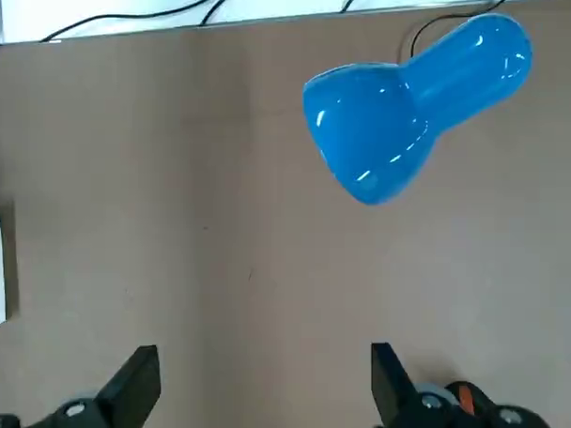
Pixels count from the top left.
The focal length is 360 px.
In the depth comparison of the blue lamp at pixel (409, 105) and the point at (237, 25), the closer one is the blue lamp at pixel (409, 105).
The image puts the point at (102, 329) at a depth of 560 mm.
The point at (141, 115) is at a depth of 553 mm.
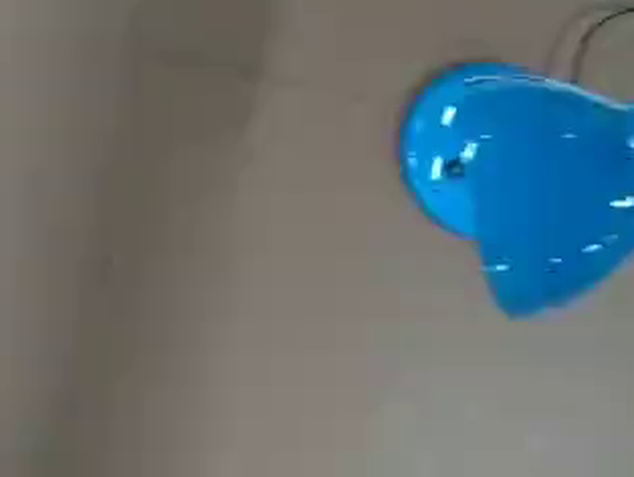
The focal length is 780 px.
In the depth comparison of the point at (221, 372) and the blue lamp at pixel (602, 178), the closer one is the blue lamp at pixel (602, 178).
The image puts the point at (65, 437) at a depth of 581 mm.
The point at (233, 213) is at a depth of 606 mm.
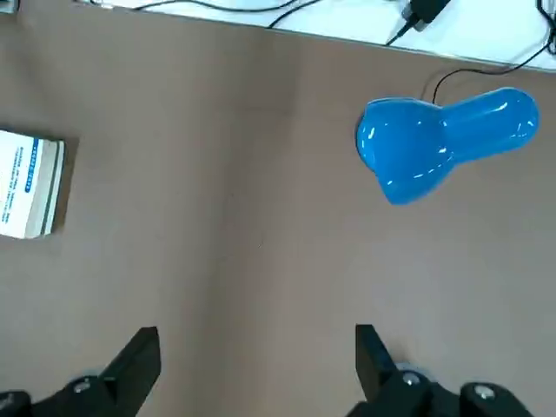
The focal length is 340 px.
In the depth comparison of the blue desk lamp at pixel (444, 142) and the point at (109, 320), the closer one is the blue desk lamp at pixel (444, 142).
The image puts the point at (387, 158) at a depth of 299 mm.
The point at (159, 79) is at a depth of 600 mm.
